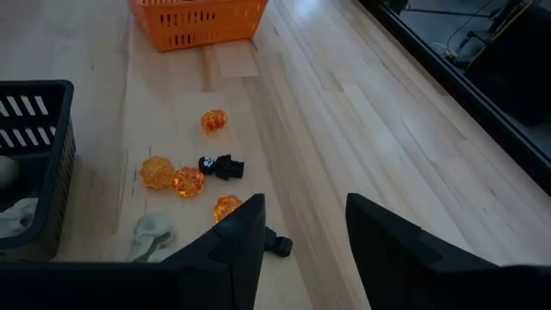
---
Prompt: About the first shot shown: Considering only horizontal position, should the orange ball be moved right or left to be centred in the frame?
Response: Right.

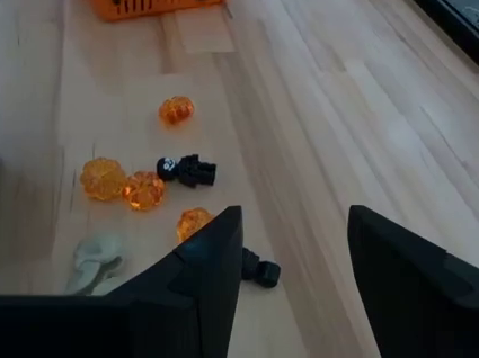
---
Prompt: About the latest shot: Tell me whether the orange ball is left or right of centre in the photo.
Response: Left.

